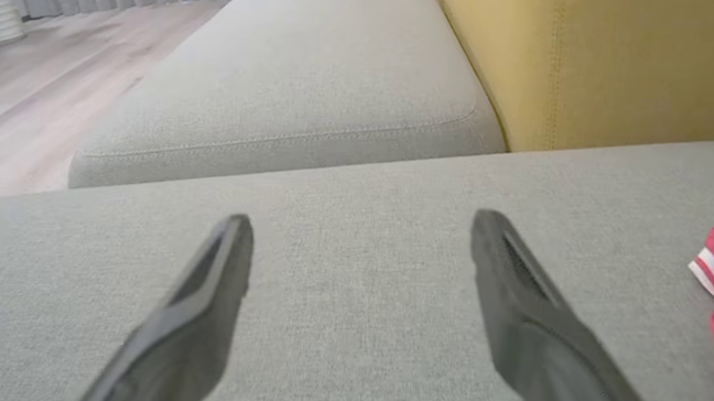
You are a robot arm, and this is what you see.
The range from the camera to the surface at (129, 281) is 0.35 metres.
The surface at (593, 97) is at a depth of 0.55 metres.
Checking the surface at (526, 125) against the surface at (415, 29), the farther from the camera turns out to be the surface at (415, 29).
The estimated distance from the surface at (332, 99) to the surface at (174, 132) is 0.20 metres.
